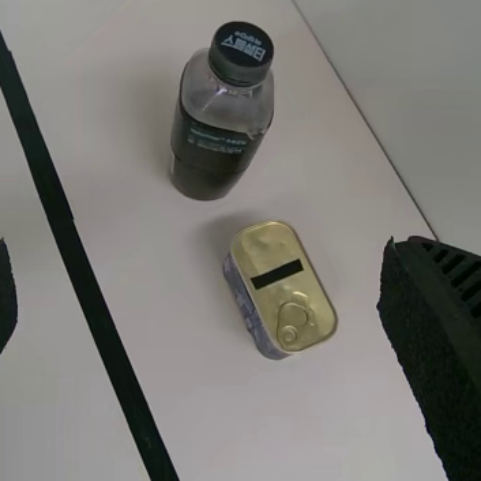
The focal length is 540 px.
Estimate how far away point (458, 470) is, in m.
0.08
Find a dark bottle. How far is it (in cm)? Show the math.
Pixel: (220, 117)
Edge pixels: (175, 102), (272, 120)
Size in the image = √((272 − 175)² + (120 − 102)²) = 99 px
True size ≈ 6.8 cm
Depth = focal length × true size / size in the image = 540 × 6.8 / 99 = 37.1 cm
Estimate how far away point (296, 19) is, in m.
0.58
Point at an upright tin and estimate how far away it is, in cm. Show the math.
Pixel: (278, 288)
Edge pixels: (245, 229), (306, 348)
Size in the image = √((306 − 245)² + (348 − 229)²) = 134 px
True size ≈ 9.9 cm
Depth = focal length × true size / size in the image = 540 × 9.9 / 134 = 39.9 cm
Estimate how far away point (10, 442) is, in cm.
36.1
